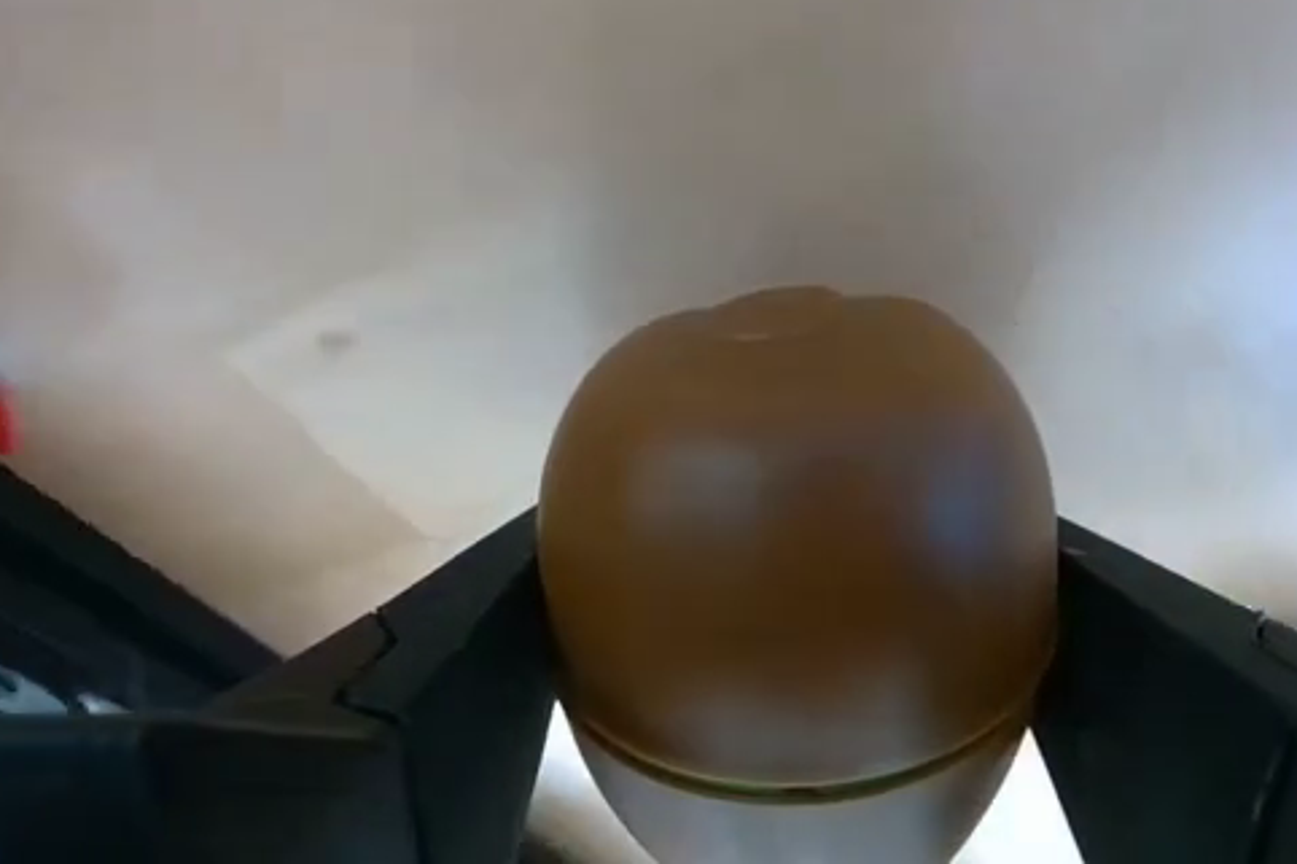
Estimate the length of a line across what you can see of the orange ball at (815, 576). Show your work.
True span: about 4.8 cm
Edges: (542, 576), (1053, 576)
Span in pixels = 1053 - 542 = 511 px
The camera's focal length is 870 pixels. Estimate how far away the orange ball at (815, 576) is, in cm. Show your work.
Depth = focal length * true span / span in pixels = 870 * 4.8 / 511 = 8.2 cm
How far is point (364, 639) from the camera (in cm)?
6.8
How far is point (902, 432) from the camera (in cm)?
7.6
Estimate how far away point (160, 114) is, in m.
0.09
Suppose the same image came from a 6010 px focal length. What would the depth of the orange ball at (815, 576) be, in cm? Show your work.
Depth = focal length * true span / span in pixels = 6010 * 4.8 / 511 = 56.5 cm
